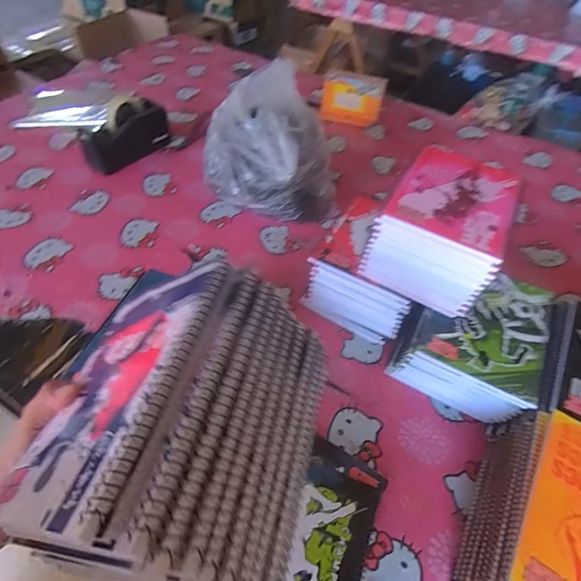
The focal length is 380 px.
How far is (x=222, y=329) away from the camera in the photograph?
258 millimetres

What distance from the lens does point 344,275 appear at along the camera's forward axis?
582mm

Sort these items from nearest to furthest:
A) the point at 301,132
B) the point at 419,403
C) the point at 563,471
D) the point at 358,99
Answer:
the point at 563,471 → the point at 419,403 → the point at 301,132 → the point at 358,99

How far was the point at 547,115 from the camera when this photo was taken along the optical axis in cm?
217.3

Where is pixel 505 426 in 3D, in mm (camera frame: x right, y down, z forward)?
(297, 188, 522)

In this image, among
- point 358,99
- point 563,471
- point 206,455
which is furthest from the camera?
point 358,99

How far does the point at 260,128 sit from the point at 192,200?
23.7 cm

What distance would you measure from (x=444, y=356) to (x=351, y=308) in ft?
0.566

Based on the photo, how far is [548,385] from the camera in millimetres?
468

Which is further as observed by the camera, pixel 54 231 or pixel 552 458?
pixel 54 231

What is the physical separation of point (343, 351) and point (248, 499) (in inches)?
16.08

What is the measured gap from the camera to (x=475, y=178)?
1.794 feet

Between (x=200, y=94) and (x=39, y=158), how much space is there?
0.516 m

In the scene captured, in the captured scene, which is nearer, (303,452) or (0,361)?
(303,452)

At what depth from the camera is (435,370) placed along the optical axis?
50.7cm

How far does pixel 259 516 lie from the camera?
8.87 inches

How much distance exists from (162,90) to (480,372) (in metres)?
1.335

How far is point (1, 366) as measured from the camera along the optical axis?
0.581 meters

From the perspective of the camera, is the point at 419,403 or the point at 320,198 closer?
the point at 419,403

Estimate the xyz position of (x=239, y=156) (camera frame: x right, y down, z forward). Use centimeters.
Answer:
(-10.0, -26.4, 74.2)

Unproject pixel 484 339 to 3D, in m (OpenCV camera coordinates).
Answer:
(0.261, 0.066, 0.507)

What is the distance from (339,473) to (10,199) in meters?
0.859

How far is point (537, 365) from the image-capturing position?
0.485 meters
